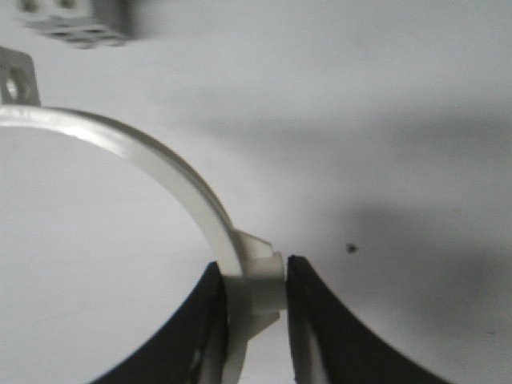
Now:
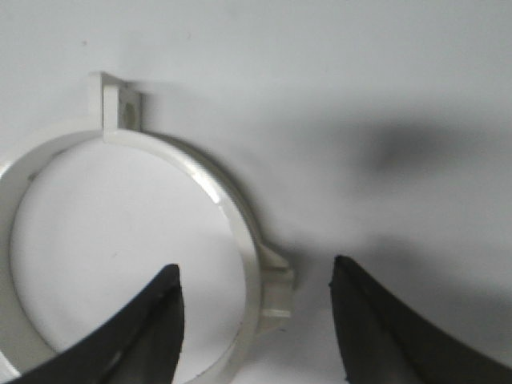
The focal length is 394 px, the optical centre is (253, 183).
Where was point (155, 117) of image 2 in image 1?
out of view
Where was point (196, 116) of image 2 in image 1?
out of view
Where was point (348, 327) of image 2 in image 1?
on the gripper
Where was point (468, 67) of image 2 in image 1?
out of view
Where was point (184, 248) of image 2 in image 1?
out of view
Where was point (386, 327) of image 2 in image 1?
on the gripper
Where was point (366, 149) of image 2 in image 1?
out of view
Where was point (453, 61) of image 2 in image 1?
out of view
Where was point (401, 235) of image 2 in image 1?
out of view
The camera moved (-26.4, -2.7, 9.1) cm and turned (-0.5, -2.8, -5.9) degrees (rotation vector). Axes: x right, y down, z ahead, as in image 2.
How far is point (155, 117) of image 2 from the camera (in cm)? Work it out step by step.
In image 1: out of view, so can't triangulate
Estimated depth ≈ 16.7 cm
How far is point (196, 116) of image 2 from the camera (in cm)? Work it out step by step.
In image 1: out of view, so can't triangulate
Estimated depth ≈ 16.6 cm
